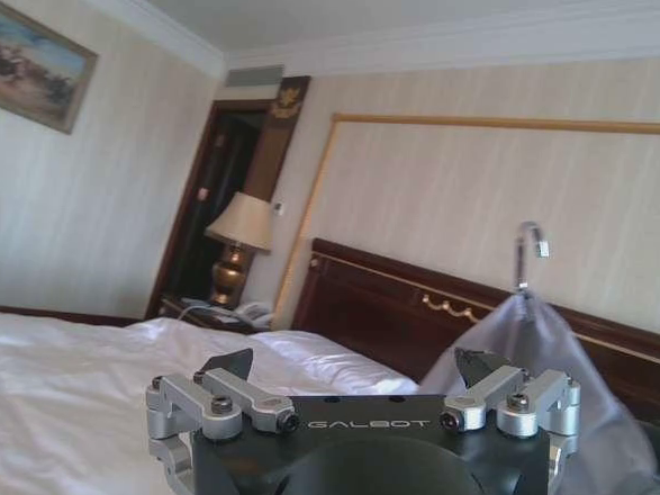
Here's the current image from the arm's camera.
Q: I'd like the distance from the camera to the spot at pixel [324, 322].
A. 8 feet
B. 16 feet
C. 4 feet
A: A
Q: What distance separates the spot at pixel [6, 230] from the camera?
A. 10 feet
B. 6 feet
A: A
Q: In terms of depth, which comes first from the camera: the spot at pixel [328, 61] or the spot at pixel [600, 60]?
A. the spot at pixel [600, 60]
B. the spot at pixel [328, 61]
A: A
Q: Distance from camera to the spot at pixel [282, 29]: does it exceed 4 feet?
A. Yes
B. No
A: A
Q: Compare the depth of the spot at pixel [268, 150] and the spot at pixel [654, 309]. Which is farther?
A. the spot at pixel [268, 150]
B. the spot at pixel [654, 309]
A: A
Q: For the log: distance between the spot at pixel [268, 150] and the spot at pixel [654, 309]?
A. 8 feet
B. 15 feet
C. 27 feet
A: A
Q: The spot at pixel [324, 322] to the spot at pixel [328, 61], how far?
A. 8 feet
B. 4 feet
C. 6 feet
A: C
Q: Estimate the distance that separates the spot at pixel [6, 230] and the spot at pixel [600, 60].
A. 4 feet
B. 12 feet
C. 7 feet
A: B
